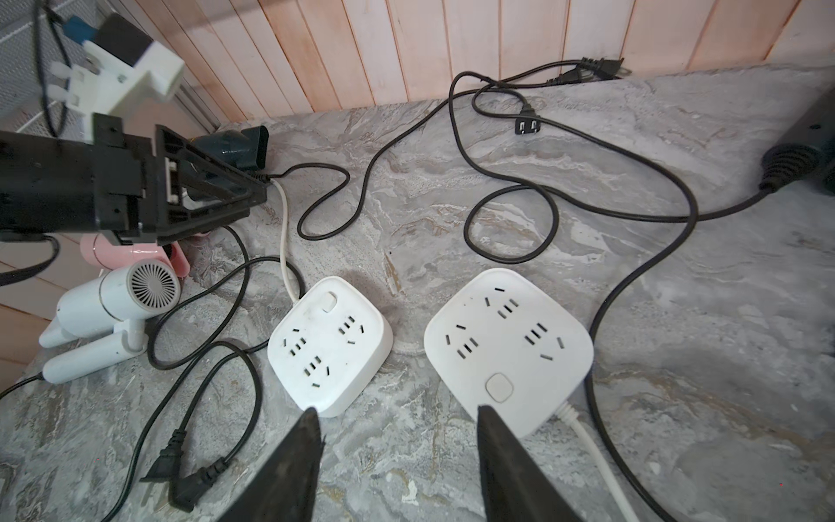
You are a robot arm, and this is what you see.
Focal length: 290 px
Scanning the photo from the right edge inward, does the black plug at 187,490 show up later than the white power strip at 328,346? Answer: yes
Should a stitched panorama frame go on the left or right edge to reveal more space on the side of the gripper opposite the white power strip at 328,346? Answer: right
If I flick the black plug at 187,490 sideways toward whichever left-or-right border of the image is closest, does it go left or right? Answer: left
